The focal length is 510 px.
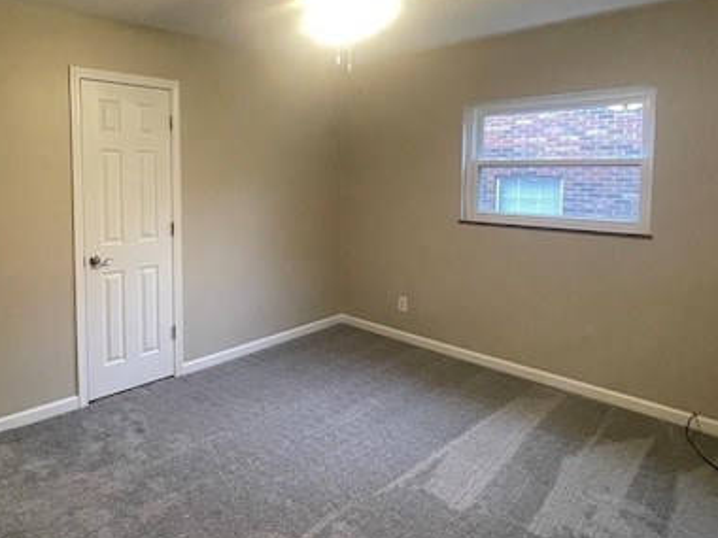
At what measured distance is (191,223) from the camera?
3.50 meters

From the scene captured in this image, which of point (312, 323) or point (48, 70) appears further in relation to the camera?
point (312, 323)

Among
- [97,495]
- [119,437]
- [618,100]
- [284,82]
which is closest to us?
[97,495]

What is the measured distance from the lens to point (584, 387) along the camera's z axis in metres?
3.67

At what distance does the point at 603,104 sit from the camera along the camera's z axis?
11.0 ft

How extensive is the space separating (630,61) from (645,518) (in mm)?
2385

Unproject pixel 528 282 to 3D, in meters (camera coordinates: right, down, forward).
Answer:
(1.12, 0.06, 3.78)

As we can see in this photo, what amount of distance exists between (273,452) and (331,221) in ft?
7.69

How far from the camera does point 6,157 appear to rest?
2.46 metres

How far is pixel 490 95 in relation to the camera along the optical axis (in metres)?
3.69

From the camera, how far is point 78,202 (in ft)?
9.20

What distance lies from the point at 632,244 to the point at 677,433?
1053mm

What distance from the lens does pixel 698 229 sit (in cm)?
316

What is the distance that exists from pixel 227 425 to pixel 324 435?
0.55m

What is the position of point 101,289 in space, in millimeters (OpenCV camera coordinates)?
(-1624, 128, 3033)

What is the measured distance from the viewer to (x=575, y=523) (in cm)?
243

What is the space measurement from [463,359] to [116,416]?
2499 millimetres

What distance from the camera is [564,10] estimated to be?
305 cm

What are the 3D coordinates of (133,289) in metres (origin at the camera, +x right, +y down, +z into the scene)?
(-1.50, 0.13, 3.22)

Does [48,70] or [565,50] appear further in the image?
[565,50]

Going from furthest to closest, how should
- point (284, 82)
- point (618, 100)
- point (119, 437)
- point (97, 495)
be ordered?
point (284, 82) → point (618, 100) → point (119, 437) → point (97, 495)

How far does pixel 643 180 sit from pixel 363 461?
2.28 metres

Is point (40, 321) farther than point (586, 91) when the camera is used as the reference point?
No
